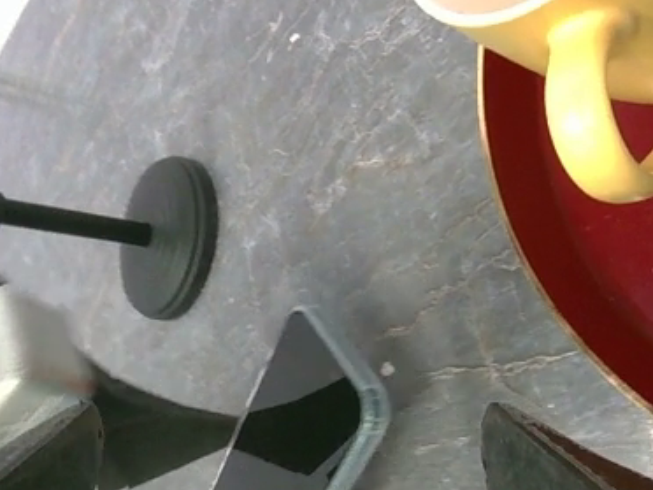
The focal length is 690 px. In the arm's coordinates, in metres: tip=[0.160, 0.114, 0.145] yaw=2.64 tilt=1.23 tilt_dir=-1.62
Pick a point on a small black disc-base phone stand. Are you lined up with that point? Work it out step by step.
Small black disc-base phone stand: at (171, 234)
Going straight down, the gripper lands at: (603, 419)
Error right in the picture ≈ -0.269 m
Error up in the picture ≈ 0.122 m
Picture right, in the arm's axes = (cos(yaw), sin(yaw)) = (cos(2.64), sin(2.64)) = (-0.877, 0.481)
Picture up, in the arm's axes = (-sin(yaw), cos(yaw)) = (-0.481, -0.877)
Move = error right × picture right + error up × picture up = -0.269 × (-0.877, 0.481) + 0.122 × (-0.481, -0.877) = (0.177, -0.236) m
Goal = tip + move = (0.160, 0.114) + (0.177, -0.236) = (0.337, -0.122) m
Distance to move = √(0.177² + (-0.236)²) = 0.295 m
Lined up (within 0.02 m)? 0.295 ≥ 0.02, so no
